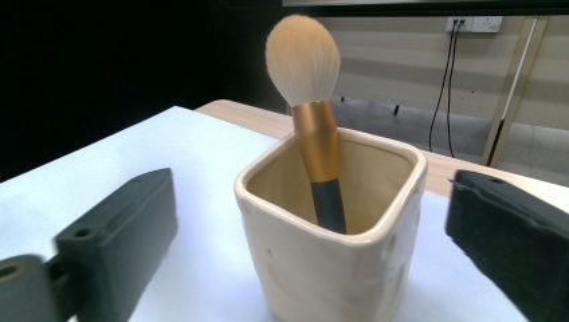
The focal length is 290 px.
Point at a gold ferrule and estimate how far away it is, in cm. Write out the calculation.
Location: (313, 113)
Endpoints: (310, 102), (324, 180)
Apparent size = √((324 − 310)² + (180 − 102)²) = 79 px
Actual size ≈ 4.5 cm
Distance = focal length × actual size / apparent size = 290 × 4.5 / 79 = 16.5 cm
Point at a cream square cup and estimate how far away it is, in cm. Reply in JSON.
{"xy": [333, 274], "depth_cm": 12.3}
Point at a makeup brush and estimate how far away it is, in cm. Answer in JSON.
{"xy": [301, 51], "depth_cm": 15.2}
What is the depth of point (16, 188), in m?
0.378
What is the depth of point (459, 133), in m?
1.503
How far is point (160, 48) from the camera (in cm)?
101.8
